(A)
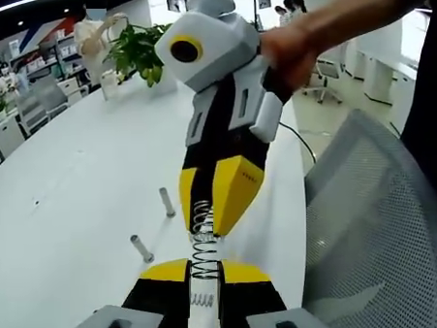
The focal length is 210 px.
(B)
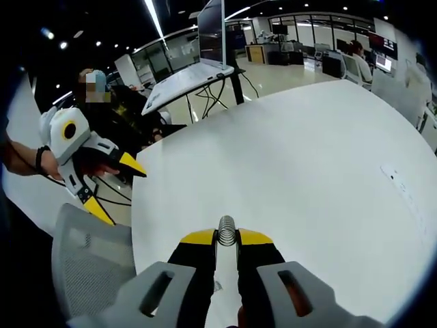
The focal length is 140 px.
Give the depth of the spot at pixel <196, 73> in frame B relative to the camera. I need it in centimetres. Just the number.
37.5
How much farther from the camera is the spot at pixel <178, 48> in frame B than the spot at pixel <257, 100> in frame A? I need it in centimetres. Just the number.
339.6
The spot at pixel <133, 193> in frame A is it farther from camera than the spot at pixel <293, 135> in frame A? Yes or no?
no
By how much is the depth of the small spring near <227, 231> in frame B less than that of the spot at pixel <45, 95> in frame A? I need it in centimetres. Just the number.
143.2
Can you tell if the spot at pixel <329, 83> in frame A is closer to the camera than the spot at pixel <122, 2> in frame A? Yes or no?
yes
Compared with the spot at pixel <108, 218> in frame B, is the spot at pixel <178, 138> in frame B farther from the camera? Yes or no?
yes
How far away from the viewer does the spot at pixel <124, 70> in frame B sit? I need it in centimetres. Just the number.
338.3
